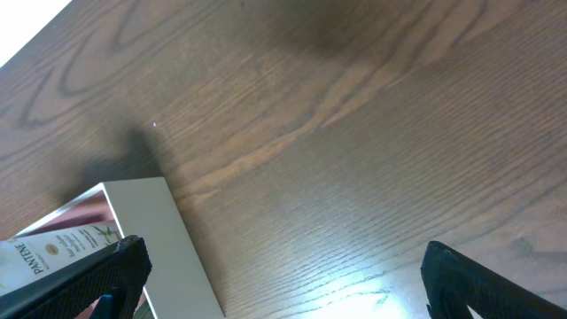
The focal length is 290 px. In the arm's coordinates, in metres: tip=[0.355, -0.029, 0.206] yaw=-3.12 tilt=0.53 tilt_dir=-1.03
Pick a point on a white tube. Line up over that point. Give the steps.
White tube: pixel (38, 253)
Spot straight below the gripper: (339, 197)
Offset right in the picture ~ -0.231 m
Offset up in the picture ~ -0.042 m
Picture right, in the arm's axes = (cos(yaw), sin(yaw)) = (cos(-3.12), sin(-3.12)) = (-1.000, -0.022)
Picture up, in the arm's axes = (-sin(yaw), cos(yaw)) = (0.022, -1.000)
Move = offset right * picture right + offset up * picture up = -0.231 * (-1.000, -0.022) + (-0.042) * (0.022, -1.000) = (0.230, 0.047) m
New position = tip + move = (0.355, -0.029) + (0.230, 0.047) = (0.585, 0.018) m
Length of the move = sqrt(0.230**2 + 0.047**2) = 0.235 m
Lined up before the move (within 0.02 m)? 0.235 >= 0.02, so no
